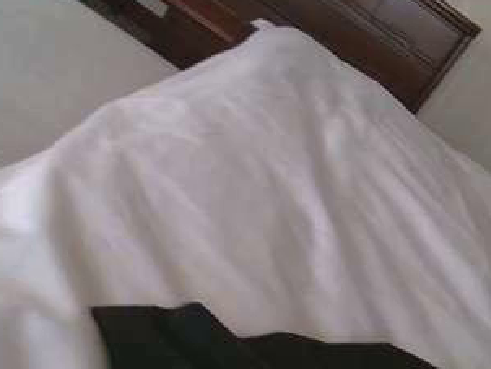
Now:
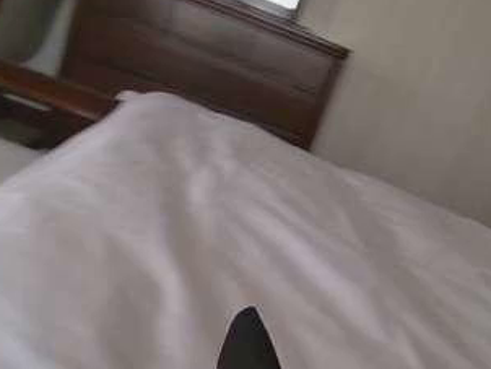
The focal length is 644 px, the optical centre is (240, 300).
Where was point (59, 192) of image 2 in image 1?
[217, 108]
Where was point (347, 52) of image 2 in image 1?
[476, 30]
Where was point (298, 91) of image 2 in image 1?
[415, 59]
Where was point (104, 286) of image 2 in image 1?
[268, 210]
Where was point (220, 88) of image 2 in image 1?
[338, 35]
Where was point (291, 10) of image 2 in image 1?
out of view
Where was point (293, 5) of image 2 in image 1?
out of view
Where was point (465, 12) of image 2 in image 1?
out of view
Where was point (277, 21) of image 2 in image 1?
out of view
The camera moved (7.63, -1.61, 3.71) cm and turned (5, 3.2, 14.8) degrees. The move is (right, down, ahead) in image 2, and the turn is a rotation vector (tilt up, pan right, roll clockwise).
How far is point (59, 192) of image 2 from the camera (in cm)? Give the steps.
Match in image 1: (217, 108)
Lens distortion: small
With the camera's turn undone = (217, 108) rotated by (-5, -3.2, -14.8) degrees = (142, 183)
Disparity in x = 142 - 59 = 83 px
Pixels from centre = 142 - 240 = -98 px
Depth = (focal length × move right - pixels from centre × move ahead) / disparity = (644 × 7.63 - (-98) × 3.71) / 83 = (4913.72 - (-363.58)) / 83 = 5277.3 / 83 = 63.6 cm
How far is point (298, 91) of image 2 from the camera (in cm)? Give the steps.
Match in image 1: (415, 59)
Lens distortion: small
With the camera's turn undone = (415, 59) rotated by (-5, -3.2, -14.8) degrees = (315, 93)
Disparity in x = 315 - 298 = 17 px
Pixels from centre = 315 - 240 = 75 px
Depth = (focal length × move right - pixels from centre × move ahead) / disparity = (644 × 7.63 - 75 × 3.71) / 17 = (4913.72 - 278.25) / 17 = 4635.47 / 17 = 272.7 cm
